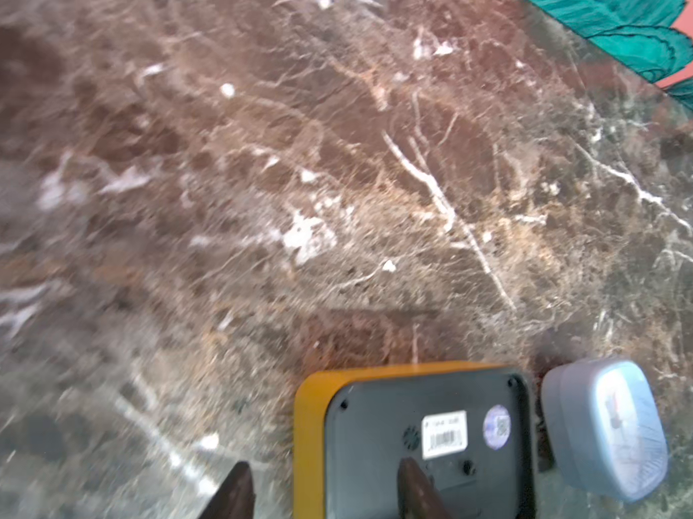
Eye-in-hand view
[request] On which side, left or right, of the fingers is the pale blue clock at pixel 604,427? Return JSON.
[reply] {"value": "right"}
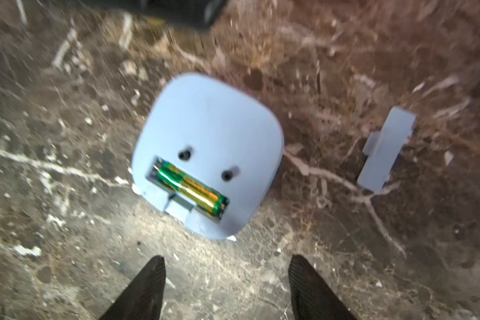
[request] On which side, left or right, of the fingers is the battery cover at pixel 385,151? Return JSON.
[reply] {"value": "right"}
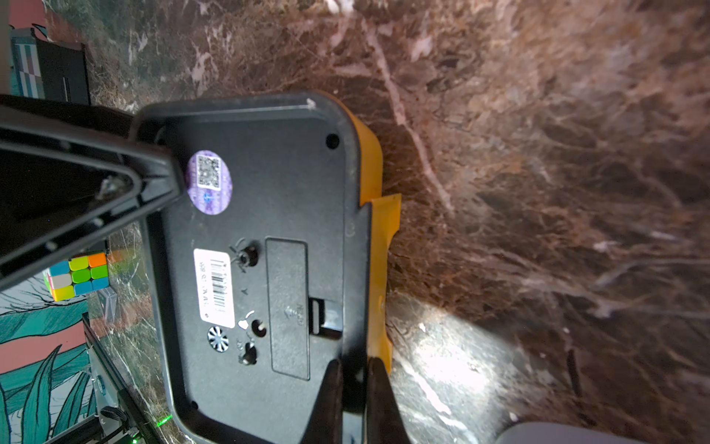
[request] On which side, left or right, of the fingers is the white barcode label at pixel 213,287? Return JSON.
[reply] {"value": "left"}
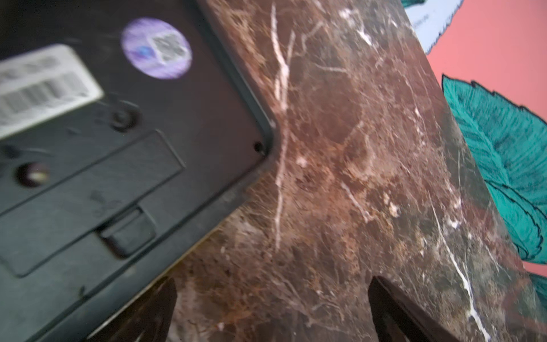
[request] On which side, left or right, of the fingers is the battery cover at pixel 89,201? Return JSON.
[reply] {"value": "left"}
